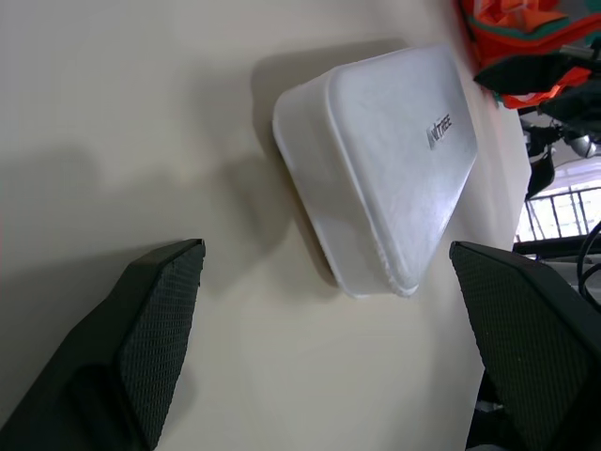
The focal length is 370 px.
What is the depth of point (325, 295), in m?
0.14
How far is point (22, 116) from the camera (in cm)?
7.5
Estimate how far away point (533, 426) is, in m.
0.07
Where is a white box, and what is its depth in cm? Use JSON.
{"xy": [377, 138], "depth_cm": 11.8}
